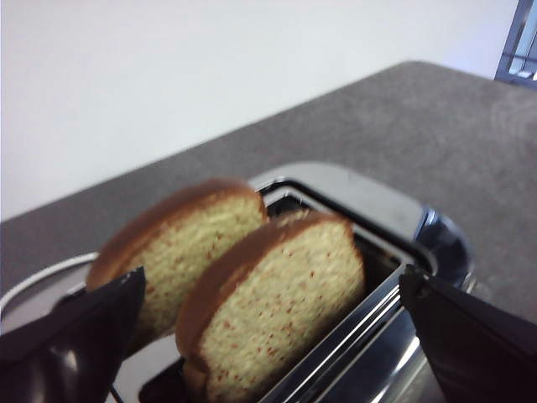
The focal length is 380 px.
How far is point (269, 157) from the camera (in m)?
0.65
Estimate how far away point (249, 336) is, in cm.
16.2
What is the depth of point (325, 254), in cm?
18.5
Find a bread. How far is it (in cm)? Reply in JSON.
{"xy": [278, 290], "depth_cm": 16.9}
